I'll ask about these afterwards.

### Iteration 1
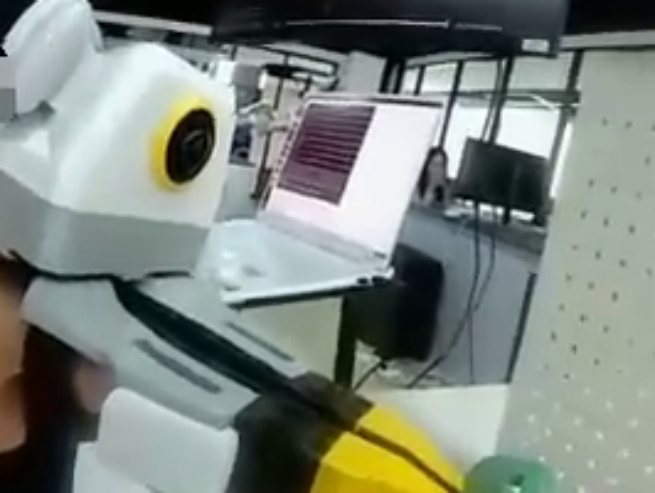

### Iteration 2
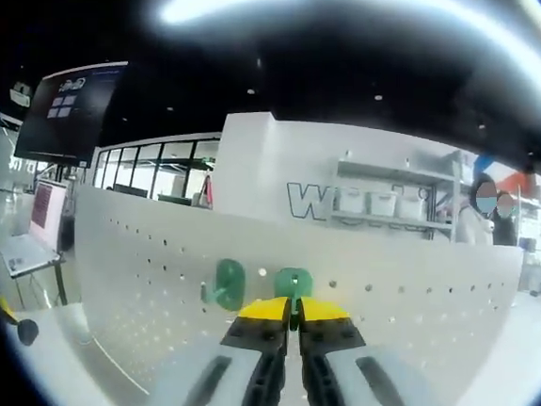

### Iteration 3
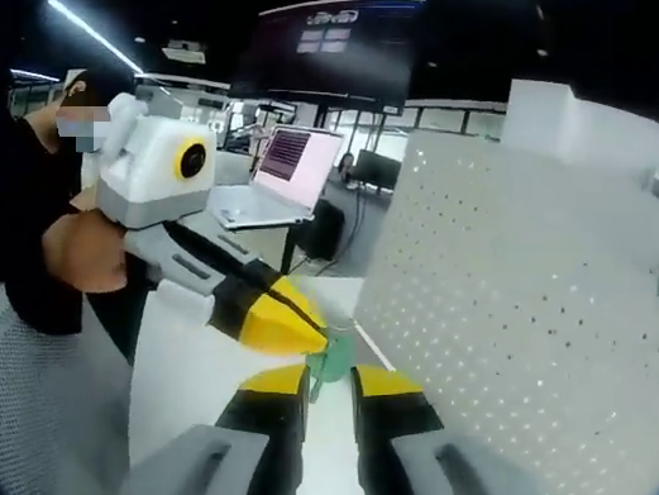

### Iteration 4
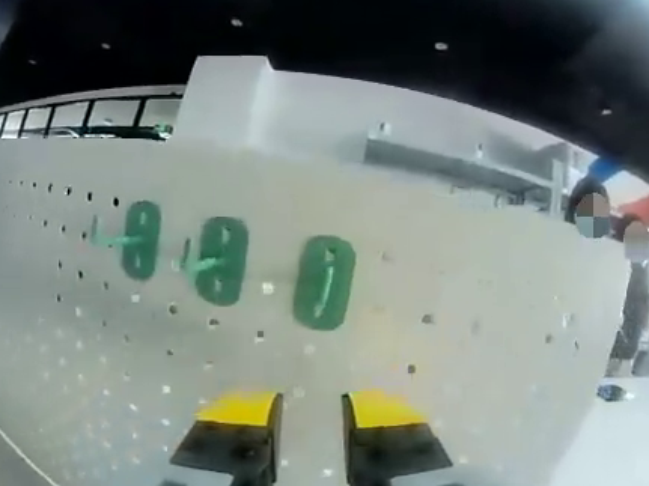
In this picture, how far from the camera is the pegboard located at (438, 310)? 14.5 centimetres
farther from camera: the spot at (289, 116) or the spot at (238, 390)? the spot at (289, 116)
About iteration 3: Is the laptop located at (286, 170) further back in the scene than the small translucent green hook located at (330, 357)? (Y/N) Y
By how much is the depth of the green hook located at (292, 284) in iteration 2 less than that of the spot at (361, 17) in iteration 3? 36.7 centimetres
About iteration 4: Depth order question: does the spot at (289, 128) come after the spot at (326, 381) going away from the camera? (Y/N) Y
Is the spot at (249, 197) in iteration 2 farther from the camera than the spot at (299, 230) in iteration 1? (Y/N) Y
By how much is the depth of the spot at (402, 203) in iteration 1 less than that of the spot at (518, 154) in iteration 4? 171.5 centimetres
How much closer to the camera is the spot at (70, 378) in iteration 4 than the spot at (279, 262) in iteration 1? 52.2 centimetres
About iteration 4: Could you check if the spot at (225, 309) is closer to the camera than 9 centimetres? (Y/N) N
